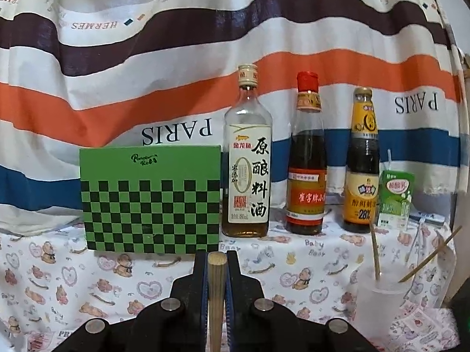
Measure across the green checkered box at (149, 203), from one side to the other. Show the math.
True size ≈ 13.1 cm
Edge pixels: (149, 253), (150, 145)
Size in the image = √((150 - 149)² + (253 - 145)²) = 108 px
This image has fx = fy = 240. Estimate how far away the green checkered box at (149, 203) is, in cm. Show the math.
Depth = focal length × true size / size in the image = 240 × 13.1 / 108 = 29.1 cm
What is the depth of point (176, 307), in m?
0.075
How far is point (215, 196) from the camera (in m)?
0.282
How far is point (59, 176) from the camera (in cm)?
32.4
